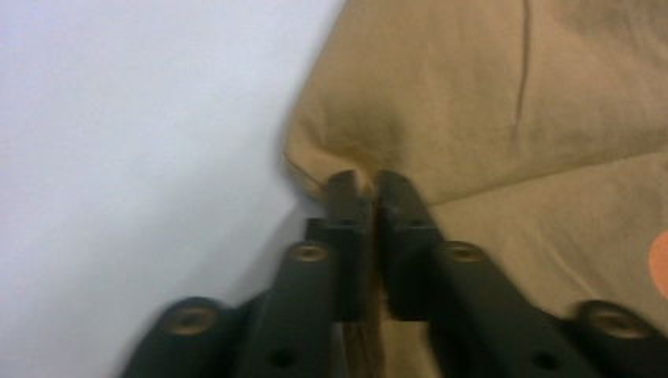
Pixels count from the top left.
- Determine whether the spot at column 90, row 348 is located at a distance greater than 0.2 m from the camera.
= No
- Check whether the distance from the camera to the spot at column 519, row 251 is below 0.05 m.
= No
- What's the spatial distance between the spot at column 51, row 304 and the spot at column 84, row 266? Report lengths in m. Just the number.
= 0.012
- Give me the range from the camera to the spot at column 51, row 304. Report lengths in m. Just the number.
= 0.096
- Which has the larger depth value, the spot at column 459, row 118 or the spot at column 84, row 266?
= spot at column 459, row 118
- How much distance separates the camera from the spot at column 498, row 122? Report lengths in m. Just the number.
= 0.134
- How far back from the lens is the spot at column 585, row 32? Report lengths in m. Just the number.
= 0.159
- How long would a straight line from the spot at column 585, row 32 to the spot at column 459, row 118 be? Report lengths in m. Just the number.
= 0.087
